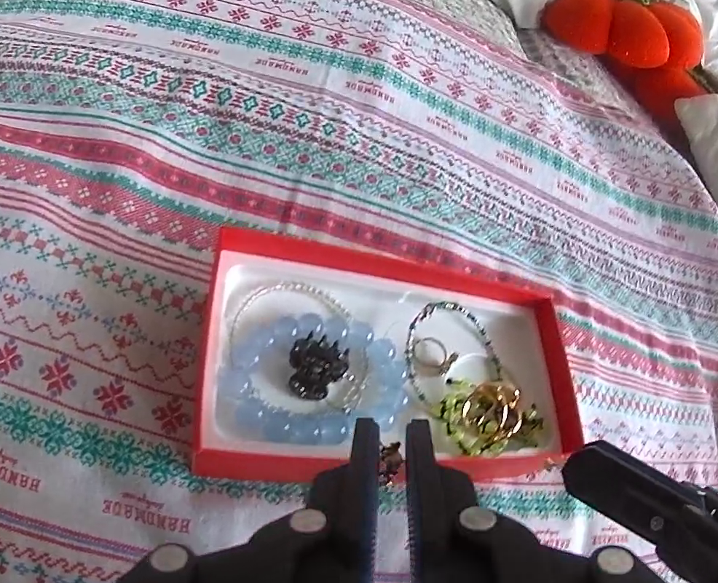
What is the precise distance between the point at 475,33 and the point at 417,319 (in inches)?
13.79

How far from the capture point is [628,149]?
408mm

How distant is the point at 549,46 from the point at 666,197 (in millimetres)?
372

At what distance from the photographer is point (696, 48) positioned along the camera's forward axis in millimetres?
543

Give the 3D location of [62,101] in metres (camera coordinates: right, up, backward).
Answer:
(-0.177, 0.115, -0.206)

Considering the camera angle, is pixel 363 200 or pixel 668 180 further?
pixel 668 180

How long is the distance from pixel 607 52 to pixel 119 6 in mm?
721

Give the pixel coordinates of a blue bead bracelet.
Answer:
(258, 406)

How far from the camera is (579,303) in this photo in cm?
31.0

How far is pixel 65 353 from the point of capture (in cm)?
16.2

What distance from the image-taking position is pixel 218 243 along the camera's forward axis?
0.168m

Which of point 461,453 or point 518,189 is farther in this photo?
point 518,189

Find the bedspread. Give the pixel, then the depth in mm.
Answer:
(46, 155), 195 mm

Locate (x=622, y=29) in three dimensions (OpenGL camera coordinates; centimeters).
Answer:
(42.1, 44.4, -55.2)

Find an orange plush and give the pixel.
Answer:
[622, 31]

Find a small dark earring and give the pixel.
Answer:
(389, 457)

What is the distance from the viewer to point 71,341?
0.166 meters

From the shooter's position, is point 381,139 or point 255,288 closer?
point 255,288

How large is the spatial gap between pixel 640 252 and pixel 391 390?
13.77 inches

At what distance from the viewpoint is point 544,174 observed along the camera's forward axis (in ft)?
1.219

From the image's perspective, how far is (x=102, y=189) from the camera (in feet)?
0.665
